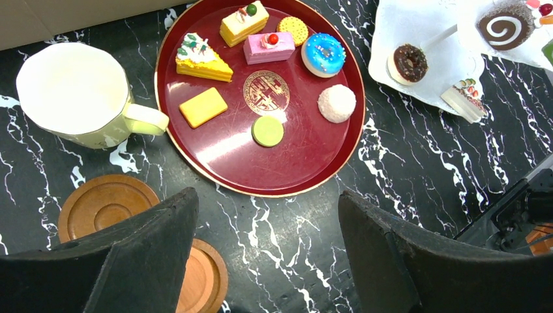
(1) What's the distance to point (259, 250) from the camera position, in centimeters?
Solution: 37.9
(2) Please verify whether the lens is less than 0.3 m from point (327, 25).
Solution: No
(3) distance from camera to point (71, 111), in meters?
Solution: 0.236
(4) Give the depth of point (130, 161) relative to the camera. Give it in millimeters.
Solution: 347
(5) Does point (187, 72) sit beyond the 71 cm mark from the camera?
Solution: No
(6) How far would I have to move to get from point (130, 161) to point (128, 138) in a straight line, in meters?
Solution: 0.029
